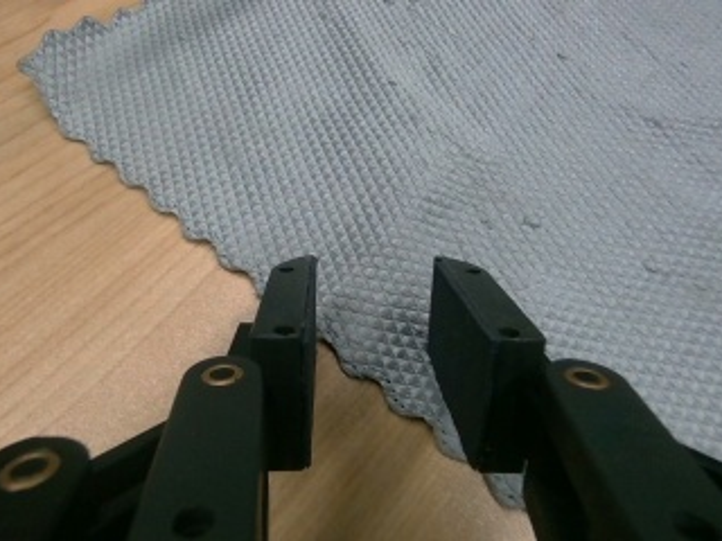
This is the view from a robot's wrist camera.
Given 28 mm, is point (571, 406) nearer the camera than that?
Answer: no
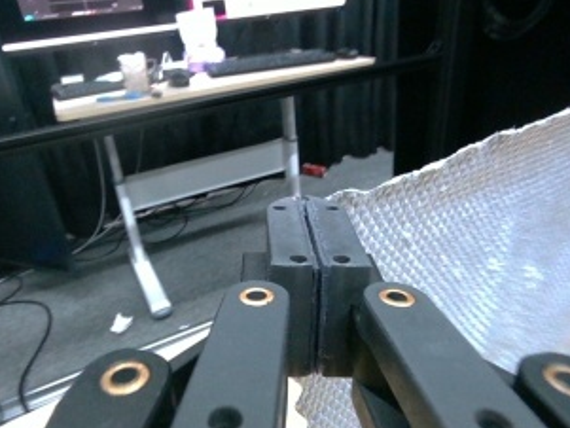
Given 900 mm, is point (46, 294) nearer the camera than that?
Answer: no
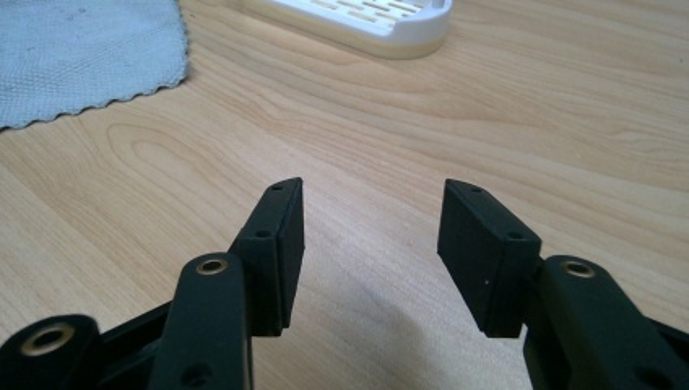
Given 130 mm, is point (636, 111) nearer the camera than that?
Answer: no
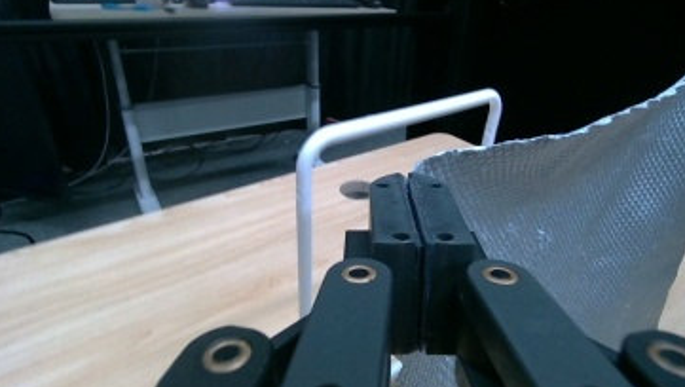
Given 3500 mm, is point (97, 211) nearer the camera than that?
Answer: yes
